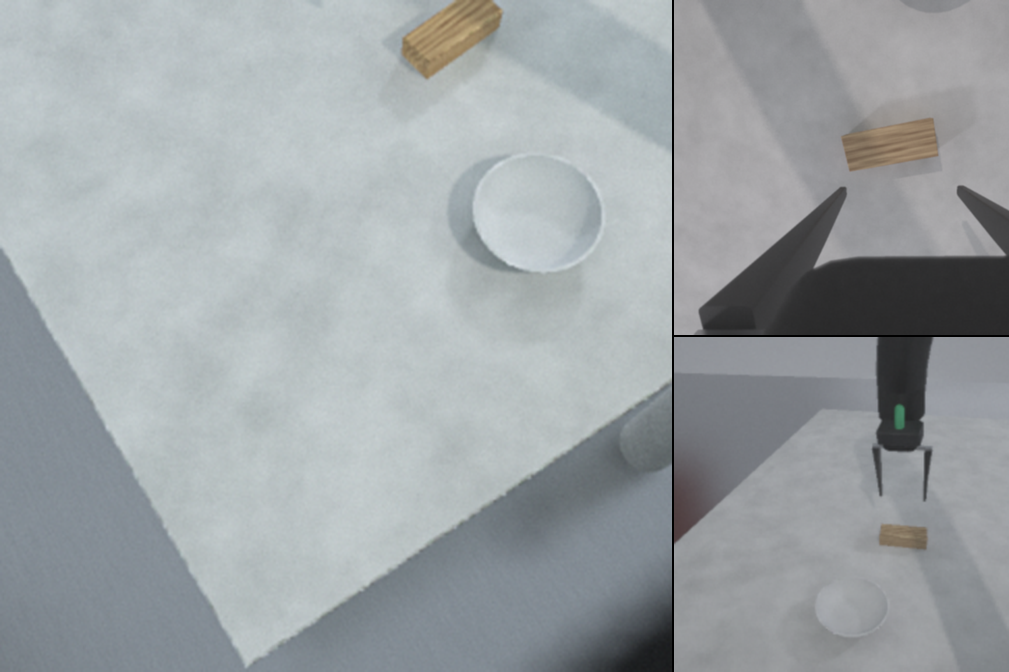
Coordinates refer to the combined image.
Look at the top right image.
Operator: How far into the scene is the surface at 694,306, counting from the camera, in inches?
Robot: 14.2 in.
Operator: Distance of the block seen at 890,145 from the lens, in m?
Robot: 0.190 m.
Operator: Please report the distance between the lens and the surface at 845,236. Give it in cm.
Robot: 26.0 cm.
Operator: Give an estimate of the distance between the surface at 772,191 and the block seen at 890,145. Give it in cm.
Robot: 16.0 cm.
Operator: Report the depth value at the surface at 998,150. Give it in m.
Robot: 0.184 m.
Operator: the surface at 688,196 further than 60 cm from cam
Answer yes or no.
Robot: No.
